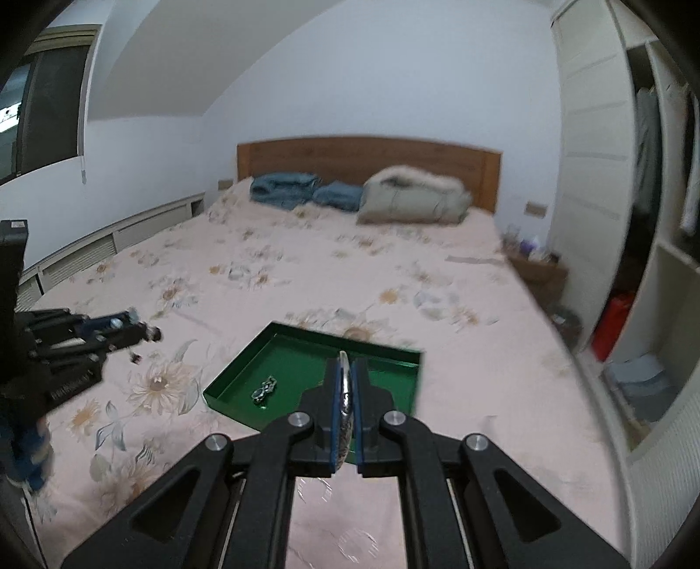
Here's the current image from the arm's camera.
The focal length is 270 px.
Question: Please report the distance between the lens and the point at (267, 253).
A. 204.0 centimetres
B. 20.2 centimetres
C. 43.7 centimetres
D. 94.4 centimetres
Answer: D

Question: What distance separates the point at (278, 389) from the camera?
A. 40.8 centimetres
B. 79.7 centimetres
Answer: A

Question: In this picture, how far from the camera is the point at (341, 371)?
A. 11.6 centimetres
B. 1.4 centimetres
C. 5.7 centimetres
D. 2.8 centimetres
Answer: A

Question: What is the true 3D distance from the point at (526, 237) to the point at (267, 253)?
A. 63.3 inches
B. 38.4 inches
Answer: A

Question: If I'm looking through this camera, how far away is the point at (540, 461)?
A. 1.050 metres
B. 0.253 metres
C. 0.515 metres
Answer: B

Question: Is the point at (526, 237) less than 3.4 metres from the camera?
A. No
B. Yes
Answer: B

